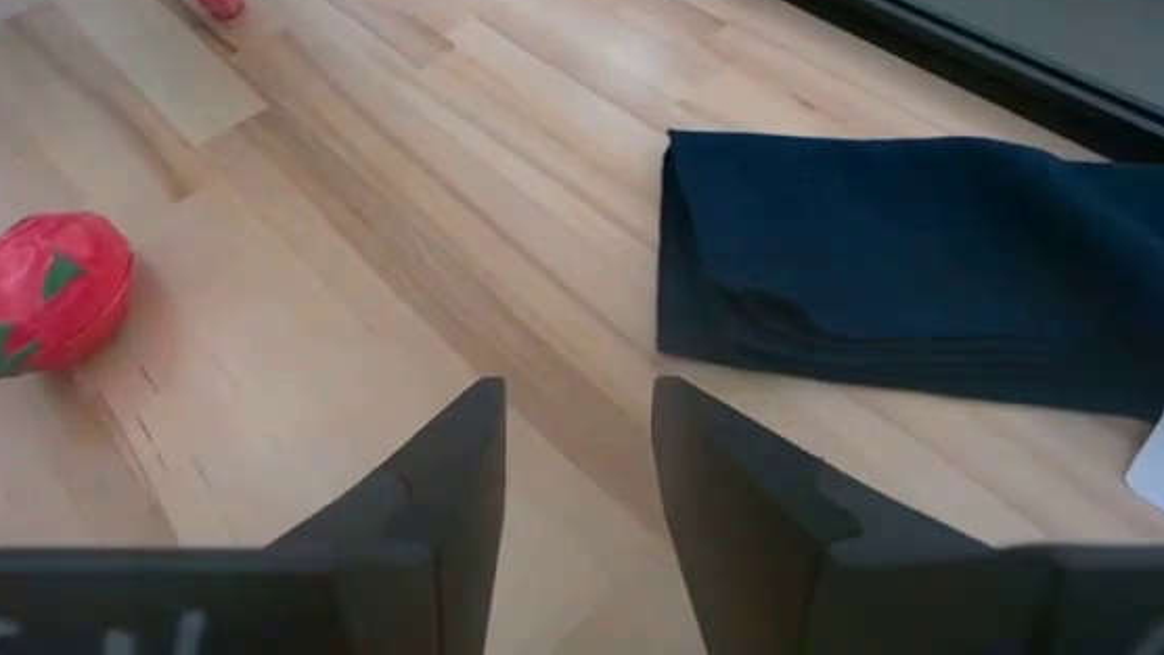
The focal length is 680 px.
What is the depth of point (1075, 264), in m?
0.25
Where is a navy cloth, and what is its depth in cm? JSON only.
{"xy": [959, 266], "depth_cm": 26.1}
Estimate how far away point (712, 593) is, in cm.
8.2
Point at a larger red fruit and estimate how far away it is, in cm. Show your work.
Pixel: (42, 287)
Edge pixels: (44, 215), (48, 370)
Span in pixels = √((48 - 44)² + (370 - 215)²) = 155 px
Real span ≈ 5.6 cm
Depth = focal length · real span / span in pixels = 680 · 5.6 / 155 = 24.6 cm
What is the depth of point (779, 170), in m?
0.29
